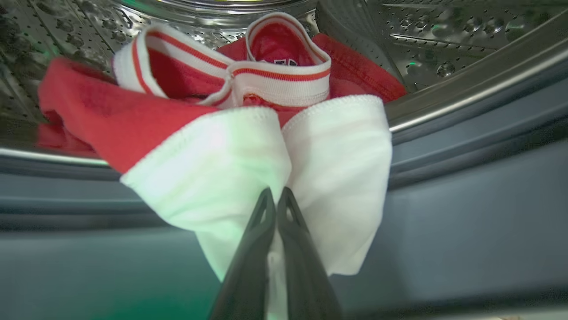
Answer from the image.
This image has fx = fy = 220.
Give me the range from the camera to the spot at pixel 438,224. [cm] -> 10.0 centimeters.
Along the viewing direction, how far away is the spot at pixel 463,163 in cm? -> 10.5 centimeters.
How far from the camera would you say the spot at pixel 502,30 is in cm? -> 16.5 centimeters.
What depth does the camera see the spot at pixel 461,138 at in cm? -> 10.6 centimeters.
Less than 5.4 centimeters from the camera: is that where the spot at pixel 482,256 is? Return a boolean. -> False
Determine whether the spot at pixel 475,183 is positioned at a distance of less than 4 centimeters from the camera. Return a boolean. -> False
